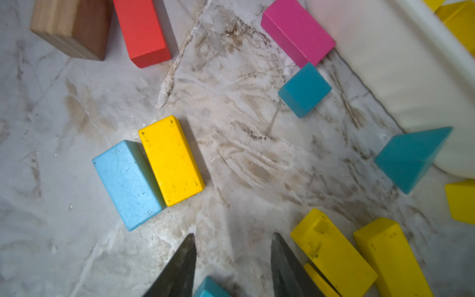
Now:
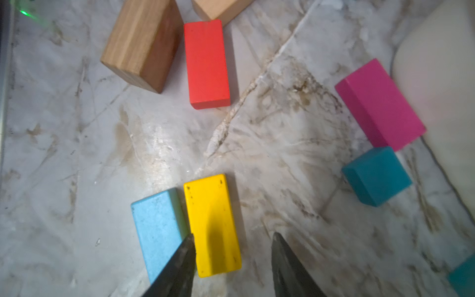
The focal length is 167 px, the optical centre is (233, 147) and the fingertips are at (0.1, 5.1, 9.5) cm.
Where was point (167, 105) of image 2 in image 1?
[111, 70]
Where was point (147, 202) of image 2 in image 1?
[107, 154]
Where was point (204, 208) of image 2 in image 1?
[160, 147]
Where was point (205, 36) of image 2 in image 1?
out of view
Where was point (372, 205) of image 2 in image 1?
[306, 116]
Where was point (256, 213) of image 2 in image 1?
[212, 147]
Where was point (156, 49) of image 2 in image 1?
[85, 11]
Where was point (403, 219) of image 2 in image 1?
[334, 124]
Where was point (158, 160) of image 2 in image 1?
[114, 121]
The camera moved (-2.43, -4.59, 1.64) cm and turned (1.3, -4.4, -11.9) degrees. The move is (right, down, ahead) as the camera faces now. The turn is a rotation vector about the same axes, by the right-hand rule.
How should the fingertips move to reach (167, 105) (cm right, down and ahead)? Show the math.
Same point in image 1: (111, 70)
Lens distortion: small
With the camera's turn undone = (111, 70) rotated by (-1.3, 4.4, 11.9) degrees = (147, 57)
Shift in y = 57 − 105 = -48 px
Pixels from centre = 57 − 147 = -90 px
Depth = (focal length × move down − pixels from centre × move ahead) ÷ shift = (167 × (-4.59) − (-90) × 1.64) ÷ (-48) = (-766.53 − (-147.6)) ÷ (-48) = -618.93 ÷ (-48) = 12.9 cm
Right of the camera ≈ -5.2 cm
Down from the camera ≈ -3.1 cm
From the fingertips = (right, down, depth) − fingertips = (-5.2, -3.1, 12.9) − (0.1, 5.1, 9.5) = (-5.3, -8.2, 3.4) cm
Between the fingers? no
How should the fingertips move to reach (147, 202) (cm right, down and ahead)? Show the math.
Same point in image 1: (107, 154)
Lens distortion: small
With the camera's turn undone = (107, 154) rotated by (-1.3, 4.4, 11.9) degrees = (127, 134)
Shift in y = 134 − 202 = -68 px
Pixels from centre = 134 − 147 = -13 px
Depth = (focal length × move down − pixels from centre × move ahead) ÷ shift = (167 × (-4.59) − (-13) × 1.64) ÷ (-68) = (-766.53 − (-21.32)) ÷ (-68) = -745.21 ÷ (-68) = 11.0 cm
Right of the camera ≈ -5.7 cm
Down from the camera ≈ 3.4 cm
From the fingertips = (right, down, depth) − fingertips = (-5.7, 3.4, 11.0) − (0.1, 5.1, 9.5) = (-5.8, -1.7, 1.5) cm
Between the fingers? no
